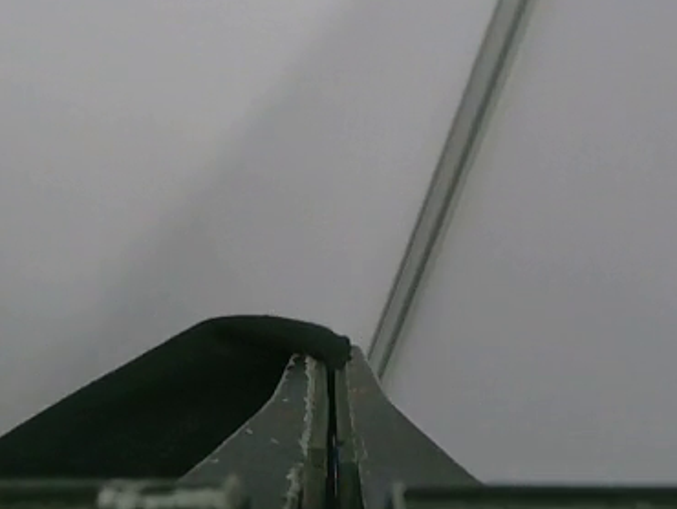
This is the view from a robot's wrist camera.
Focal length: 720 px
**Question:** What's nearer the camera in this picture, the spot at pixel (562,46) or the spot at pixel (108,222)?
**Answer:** the spot at pixel (562,46)

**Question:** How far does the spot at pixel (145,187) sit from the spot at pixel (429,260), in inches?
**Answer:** 12.2 in

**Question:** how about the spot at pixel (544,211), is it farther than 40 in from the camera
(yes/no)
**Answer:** no

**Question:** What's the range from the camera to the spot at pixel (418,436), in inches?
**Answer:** 3.7 in

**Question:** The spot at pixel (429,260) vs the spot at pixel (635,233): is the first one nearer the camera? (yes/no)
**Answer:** no

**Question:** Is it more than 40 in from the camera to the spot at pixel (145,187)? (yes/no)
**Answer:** no

